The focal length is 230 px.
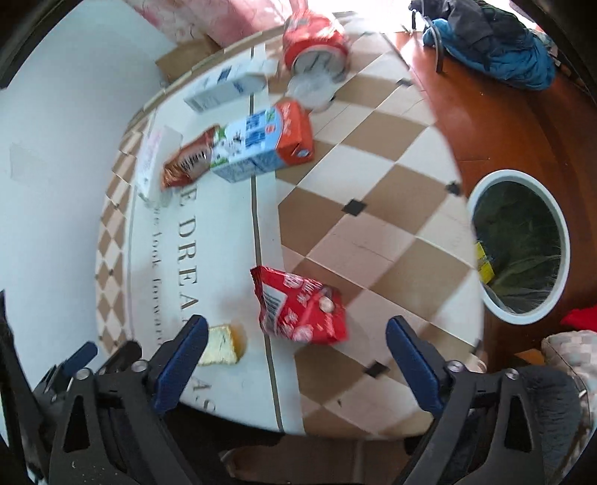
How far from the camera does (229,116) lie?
235mm

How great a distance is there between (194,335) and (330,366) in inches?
4.15

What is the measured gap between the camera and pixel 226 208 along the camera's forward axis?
0.211m

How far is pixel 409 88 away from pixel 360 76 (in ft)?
0.171

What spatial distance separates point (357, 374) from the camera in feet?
0.484

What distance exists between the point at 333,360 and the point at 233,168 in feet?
0.575

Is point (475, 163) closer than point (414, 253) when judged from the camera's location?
No

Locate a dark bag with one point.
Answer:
(519, 246)

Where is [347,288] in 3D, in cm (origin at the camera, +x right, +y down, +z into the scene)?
(3.6, 2.5, 16.0)

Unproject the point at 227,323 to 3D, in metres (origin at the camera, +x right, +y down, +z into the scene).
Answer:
(-0.061, 0.062, 0.193)

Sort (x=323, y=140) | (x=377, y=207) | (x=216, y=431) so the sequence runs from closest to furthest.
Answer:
(x=377, y=207) → (x=323, y=140) → (x=216, y=431)

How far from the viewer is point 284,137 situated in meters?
0.161

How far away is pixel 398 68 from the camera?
0.165 m

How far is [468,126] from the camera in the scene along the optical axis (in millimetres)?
500

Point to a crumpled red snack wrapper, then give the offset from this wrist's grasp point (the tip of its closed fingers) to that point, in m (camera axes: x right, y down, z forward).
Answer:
(300, 310), offset (0.002, -0.003, 0.003)

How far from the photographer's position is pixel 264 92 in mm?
222

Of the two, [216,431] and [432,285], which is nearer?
[432,285]

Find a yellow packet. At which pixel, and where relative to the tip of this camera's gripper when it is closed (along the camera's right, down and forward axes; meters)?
[485, 263], offset (0.480, -0.011, 0.309)

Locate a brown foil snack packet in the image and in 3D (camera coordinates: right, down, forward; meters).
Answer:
(187, 160), at (-0.118, -0.101, 0.216)

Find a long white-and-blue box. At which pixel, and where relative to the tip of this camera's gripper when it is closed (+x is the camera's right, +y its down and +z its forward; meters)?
(224, 90), offset (-0.088, -0.236, 0.090)

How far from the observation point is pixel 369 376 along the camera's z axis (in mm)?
144

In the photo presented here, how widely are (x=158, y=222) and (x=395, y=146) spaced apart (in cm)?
27.6
